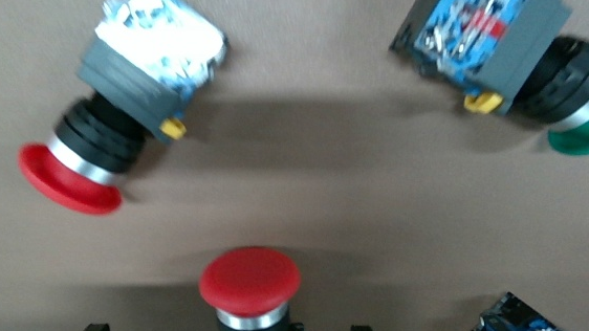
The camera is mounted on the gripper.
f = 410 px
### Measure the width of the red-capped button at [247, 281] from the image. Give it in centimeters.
The red-capped button at [247, 281] has a width of 3.8 cm.

